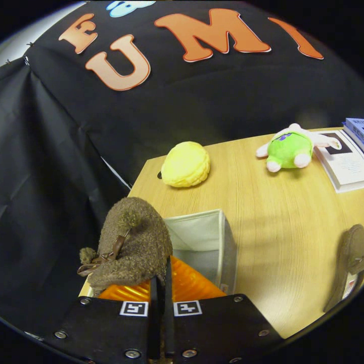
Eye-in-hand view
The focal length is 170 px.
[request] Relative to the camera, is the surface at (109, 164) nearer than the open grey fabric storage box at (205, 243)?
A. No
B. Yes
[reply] A
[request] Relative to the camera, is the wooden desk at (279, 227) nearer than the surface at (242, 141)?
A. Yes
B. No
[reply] A
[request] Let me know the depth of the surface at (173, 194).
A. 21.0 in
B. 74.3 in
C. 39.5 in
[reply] A
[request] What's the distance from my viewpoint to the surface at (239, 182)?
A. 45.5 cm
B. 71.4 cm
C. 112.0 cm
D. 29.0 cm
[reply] A
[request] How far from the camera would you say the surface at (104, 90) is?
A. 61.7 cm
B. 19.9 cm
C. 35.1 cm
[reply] A
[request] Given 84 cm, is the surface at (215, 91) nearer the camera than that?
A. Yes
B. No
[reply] A
